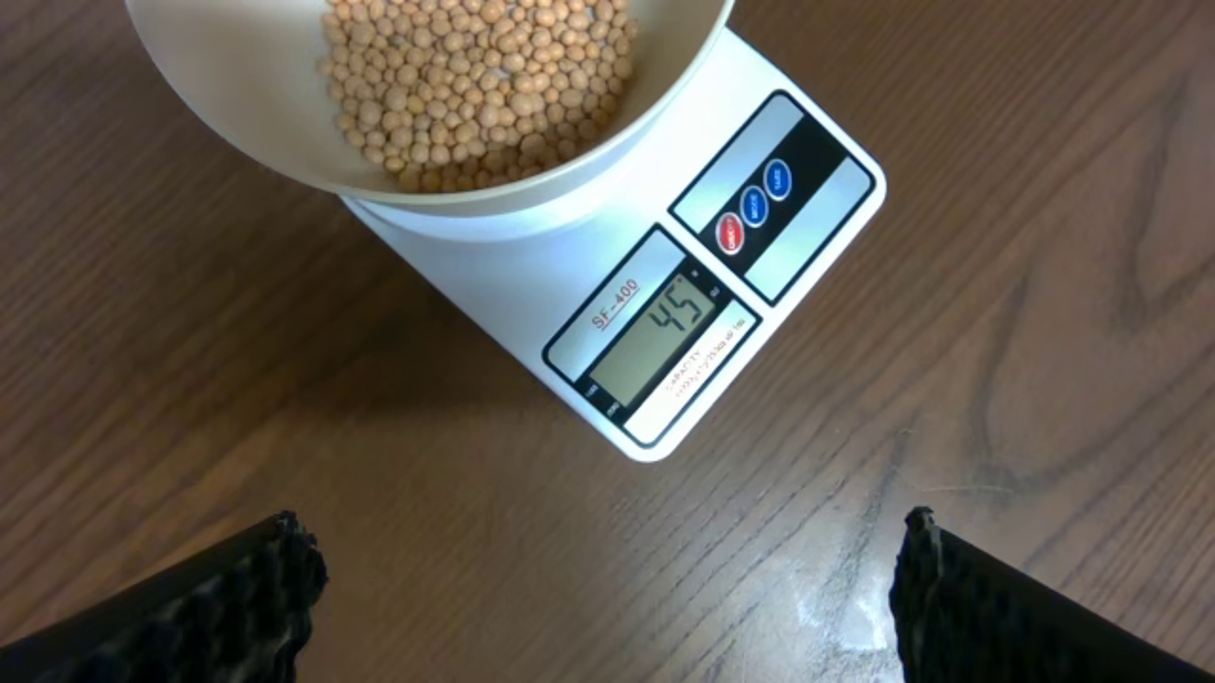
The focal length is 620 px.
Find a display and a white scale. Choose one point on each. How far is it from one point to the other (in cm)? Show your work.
Display: pixel (676, 313), depth ≈ 23.8 cm
White scale: pixel (635, 302), depth ≈ 23.7 cm
Difference across the image ≈ 1.7 cm
Depth difference = 23.8 − 23.7 = 0.1 cm
Straight-line distance = √(difference across the image² + depth difference²) = √(1.7² + 0.1²) = 1.7 cm
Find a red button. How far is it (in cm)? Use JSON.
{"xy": [728, 224], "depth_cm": 24.1}
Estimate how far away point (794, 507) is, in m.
0.247
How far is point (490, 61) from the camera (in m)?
0.217
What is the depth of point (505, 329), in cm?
23.3
